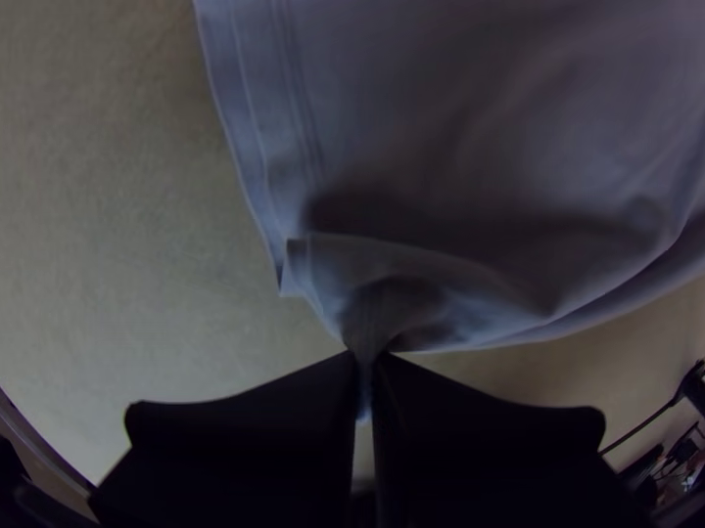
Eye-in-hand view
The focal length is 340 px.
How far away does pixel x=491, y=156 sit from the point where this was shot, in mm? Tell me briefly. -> Around 104 millimeters.
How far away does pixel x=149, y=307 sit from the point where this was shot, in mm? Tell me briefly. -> Around 120 millimeters.
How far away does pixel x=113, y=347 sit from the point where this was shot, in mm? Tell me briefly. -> Around 127 millimeters.
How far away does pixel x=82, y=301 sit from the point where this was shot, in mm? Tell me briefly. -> Around 117 millimeters.
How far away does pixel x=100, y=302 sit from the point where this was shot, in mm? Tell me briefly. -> Around 118 millimeters.
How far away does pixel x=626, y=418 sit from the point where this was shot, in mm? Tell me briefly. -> Around 206 millimeters.
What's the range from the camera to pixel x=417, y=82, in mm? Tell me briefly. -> Depth: 92 millimeters.
